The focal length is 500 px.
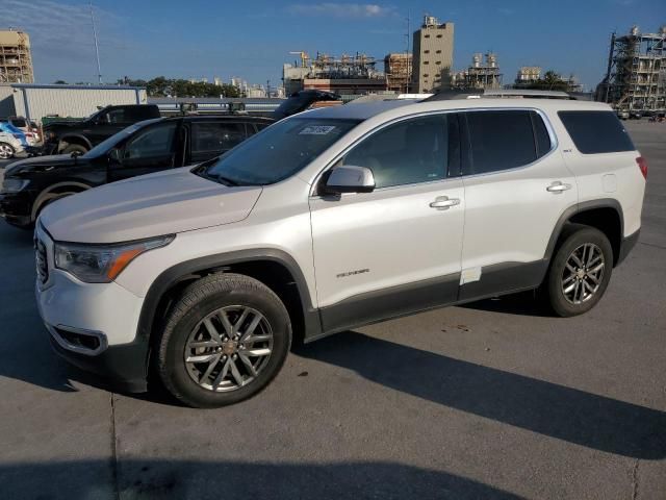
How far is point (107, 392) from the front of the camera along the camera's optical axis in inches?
128

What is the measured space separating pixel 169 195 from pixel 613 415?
9.92 feet

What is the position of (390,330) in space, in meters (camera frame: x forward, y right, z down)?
(4.11, 0.47, 0.66)

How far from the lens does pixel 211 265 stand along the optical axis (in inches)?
112

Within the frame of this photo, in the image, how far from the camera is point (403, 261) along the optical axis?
3418mm

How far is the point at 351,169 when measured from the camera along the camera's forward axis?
9.98 ft

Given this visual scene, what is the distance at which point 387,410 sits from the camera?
3.02 meters

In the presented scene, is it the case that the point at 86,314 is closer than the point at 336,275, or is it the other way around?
the point at 86,314

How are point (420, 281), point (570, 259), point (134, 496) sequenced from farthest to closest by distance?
1. point (570, 259)
2. point (420, 281)
3. point (134, 496)

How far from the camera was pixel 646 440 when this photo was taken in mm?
2725

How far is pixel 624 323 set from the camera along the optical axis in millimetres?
4254

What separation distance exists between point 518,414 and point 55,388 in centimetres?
293

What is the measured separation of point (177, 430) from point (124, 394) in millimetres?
619

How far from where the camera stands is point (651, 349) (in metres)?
3.78

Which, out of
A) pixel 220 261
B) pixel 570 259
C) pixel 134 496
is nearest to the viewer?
pixel 134 496

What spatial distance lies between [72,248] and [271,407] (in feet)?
4.81

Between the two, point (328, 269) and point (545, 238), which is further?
point (545, 238)

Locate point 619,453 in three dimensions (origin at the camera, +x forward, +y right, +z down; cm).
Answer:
(262, 149, 106)

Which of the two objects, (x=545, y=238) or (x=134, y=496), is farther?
(x=545, y=238)

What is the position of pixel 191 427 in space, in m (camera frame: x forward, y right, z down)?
(2.87, -0.80, 1.01)

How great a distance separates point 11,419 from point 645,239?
7.64 meters

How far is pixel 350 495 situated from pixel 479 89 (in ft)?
10.7

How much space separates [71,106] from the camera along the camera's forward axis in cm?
4047
